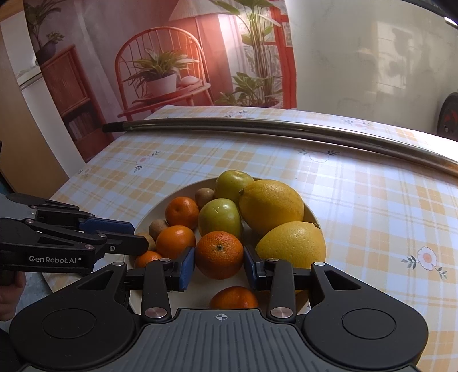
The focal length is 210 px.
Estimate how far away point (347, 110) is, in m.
1.120
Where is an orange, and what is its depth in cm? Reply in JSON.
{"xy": [219, 255], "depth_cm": 12.9}
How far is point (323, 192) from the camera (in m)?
0.246
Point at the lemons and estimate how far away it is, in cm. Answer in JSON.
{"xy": [271, 206], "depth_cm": 17.9}
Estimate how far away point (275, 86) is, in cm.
100.4
